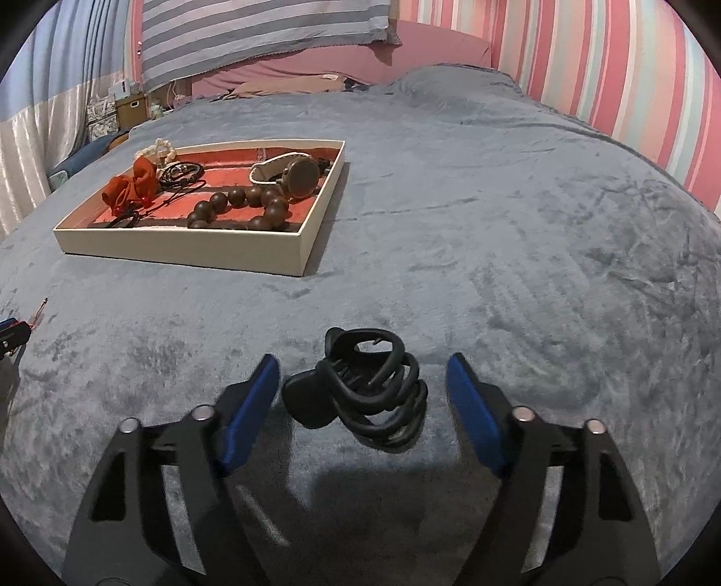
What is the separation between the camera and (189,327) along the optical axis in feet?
0.478

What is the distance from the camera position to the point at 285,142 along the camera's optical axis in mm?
337

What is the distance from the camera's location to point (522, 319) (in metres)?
0.156

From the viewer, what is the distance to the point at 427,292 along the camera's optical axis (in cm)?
17.4

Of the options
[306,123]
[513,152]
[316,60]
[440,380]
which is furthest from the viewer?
[316,60]

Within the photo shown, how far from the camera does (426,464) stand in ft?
0.330

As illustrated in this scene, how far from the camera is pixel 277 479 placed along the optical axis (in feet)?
0.307

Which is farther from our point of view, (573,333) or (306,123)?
(306,123)

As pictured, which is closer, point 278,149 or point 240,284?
point 240,284

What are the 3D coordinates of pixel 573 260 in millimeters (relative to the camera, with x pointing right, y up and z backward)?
(189, 24, -192)

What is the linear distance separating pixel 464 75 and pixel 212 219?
152.2cm

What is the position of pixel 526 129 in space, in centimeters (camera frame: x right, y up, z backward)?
(32.4, 30.8, -41.0)

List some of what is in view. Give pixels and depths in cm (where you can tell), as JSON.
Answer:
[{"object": "striped cloth", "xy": [261, 32]}, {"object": "pale strap", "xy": [264, 171], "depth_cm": 27.9}]

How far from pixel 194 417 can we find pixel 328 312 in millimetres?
105

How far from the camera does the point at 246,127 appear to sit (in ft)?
1.763

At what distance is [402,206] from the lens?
10.43 inches

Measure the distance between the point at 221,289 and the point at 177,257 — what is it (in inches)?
2.04

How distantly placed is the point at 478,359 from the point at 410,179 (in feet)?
0.820
